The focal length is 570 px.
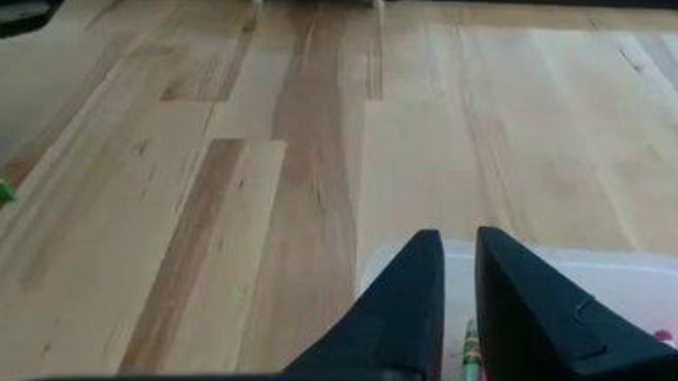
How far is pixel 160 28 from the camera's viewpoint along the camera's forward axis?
0.460 meters

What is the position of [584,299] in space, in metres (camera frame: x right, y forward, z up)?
(0.032, 0.072, -0.014)

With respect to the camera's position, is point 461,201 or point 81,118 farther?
point 81,118

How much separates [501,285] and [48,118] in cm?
34.8

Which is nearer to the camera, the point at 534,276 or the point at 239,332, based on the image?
the point at 534,276

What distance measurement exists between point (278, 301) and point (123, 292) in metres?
0.066

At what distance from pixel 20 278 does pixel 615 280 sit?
24.9 centimetres

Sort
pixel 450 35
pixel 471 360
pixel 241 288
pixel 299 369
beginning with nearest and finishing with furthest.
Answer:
pixel 299 369 < pixel 471 360 < pixel 241 288 < pixel 450 35

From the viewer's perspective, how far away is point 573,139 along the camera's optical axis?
33.8cm

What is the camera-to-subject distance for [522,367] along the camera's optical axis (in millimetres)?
71

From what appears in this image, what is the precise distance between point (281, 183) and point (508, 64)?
0.207 metres

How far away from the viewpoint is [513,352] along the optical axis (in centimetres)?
7.4

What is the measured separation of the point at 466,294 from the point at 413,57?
0.228 meters

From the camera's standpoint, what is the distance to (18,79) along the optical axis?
15.68 inches

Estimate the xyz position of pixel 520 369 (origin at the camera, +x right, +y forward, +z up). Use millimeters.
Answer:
(23, 72, -23)

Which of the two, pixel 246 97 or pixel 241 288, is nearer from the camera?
pixel 241 288

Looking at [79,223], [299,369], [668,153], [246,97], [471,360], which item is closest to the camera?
[299,369]

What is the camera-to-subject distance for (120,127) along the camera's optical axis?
353mm

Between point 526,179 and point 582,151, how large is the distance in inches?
1.93

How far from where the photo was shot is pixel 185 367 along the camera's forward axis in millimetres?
227

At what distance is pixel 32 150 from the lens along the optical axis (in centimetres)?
33.7

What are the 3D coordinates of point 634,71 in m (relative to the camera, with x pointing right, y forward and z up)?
(0.222, 0.404, 0.089)

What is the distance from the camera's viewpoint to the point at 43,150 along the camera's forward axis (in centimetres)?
33.7
